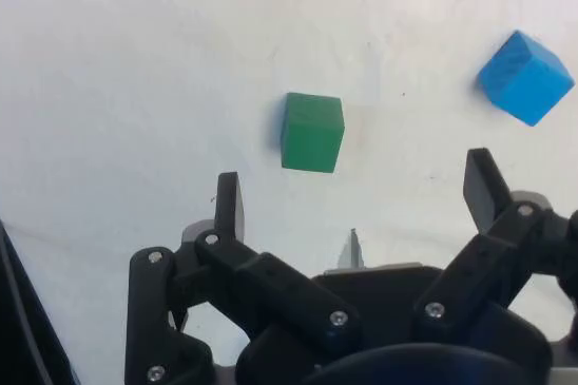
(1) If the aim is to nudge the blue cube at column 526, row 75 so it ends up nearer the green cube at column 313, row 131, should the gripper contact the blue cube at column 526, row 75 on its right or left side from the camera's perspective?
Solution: Right
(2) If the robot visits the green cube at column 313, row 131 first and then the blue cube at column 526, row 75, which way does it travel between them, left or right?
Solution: Right
